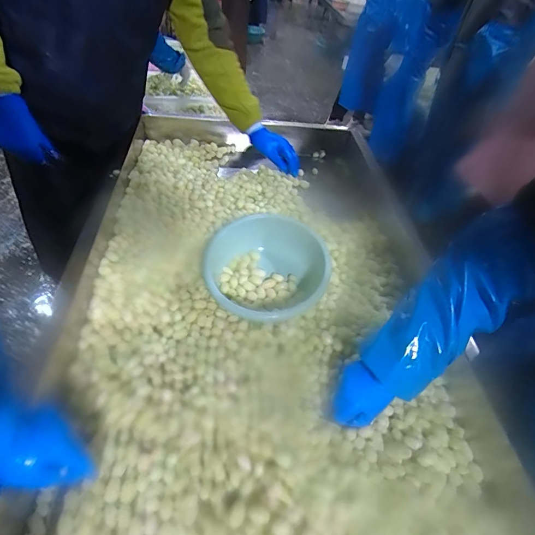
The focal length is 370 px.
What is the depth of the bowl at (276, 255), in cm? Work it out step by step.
Edge pixels: (201, 267), (331, 267)
True size ≈ 25.2 cm
Apparent size = 331 - 201 = 130 px
Depth = focal length · true size / apparent size = 370 · 25.2 / 130 = 71.7 cm
